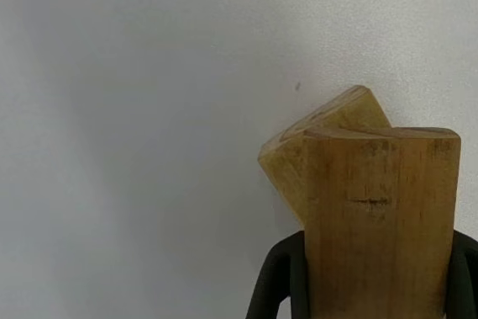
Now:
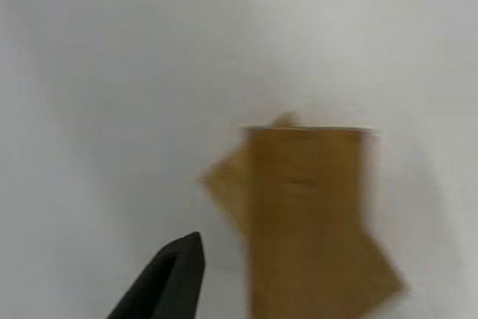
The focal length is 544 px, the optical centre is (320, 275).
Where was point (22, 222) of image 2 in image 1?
[36, 182]
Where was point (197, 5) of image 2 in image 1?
out of view
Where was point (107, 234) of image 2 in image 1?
[134, 203]
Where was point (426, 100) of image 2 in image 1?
out of view
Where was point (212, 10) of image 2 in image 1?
out of view
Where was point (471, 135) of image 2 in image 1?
out of view
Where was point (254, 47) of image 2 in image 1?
out of view
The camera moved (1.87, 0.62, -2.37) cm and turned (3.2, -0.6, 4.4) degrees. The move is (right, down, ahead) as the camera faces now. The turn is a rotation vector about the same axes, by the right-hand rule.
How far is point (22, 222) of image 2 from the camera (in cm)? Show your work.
In image 1: (36, 182)
Lens distortion: small
Corrected for the turn = (36, 182) rotated by (-3.2, 0.6, -4.4) degrees = (40, 235)
Parallax in x = 40 - 22 = 18 px
Pixels from centre = 40 - 320 = -280 px
Depth = (focal length * move right - pixels from centre * move ahead) / parallax = (544 * 1.87 - (-280) * (-2.37)) / 18 = (1017.28 - 663.6) / 18 = 353.68 / 18 = 19.6 cm
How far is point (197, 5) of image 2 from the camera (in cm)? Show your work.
In image 1: out of view, so can't triangulate
Estimated depth: about 17.9 cm
